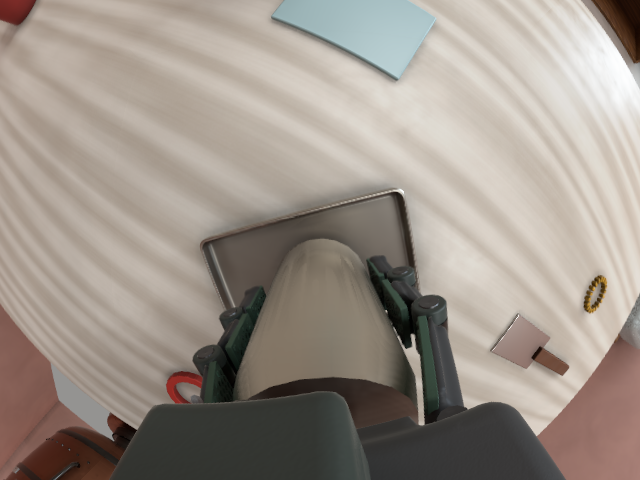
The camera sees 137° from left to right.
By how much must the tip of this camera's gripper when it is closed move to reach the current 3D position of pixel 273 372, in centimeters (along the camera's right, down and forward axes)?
(-1.3, 0.3, -9.3)

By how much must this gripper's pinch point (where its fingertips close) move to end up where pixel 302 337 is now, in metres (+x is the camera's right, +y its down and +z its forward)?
(-0.005, -0.006, -0.084)

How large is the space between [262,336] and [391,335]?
0.05 m

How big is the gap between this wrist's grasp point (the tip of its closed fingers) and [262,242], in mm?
87

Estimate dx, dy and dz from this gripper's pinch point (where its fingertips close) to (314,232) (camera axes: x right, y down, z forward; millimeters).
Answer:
(-3, -45, 60)

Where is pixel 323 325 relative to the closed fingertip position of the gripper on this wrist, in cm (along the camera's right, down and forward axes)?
(0.2, -0.8, -7.8)

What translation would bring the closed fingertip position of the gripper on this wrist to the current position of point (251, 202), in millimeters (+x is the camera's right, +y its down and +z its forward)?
(-58, -71, 57)

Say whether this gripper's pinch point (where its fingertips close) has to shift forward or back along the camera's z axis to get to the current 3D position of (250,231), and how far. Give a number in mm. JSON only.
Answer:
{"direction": "forward", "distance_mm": 59}

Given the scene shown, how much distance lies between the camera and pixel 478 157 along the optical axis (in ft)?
0.71

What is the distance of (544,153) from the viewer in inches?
8.35

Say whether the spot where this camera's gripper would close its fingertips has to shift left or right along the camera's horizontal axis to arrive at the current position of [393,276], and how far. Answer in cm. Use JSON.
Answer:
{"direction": "right", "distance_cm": 4.1}

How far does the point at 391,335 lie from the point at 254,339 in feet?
0.18

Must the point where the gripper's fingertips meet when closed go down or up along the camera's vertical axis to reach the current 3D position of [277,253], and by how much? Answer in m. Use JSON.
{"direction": "up", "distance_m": 0.026}

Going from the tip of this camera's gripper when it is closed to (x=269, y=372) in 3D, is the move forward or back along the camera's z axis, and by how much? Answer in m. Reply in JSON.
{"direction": "back", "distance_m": 0.093}

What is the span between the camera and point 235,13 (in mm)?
180

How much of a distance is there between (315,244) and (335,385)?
0.433 ft

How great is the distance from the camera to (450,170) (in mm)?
219

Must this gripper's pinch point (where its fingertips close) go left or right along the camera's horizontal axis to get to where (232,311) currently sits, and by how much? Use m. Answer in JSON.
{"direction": "left", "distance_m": 0.051}

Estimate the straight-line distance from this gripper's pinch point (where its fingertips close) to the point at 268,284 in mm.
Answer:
85

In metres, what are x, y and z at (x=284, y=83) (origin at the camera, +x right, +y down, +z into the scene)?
(-0.030, -0.134, 0.200)
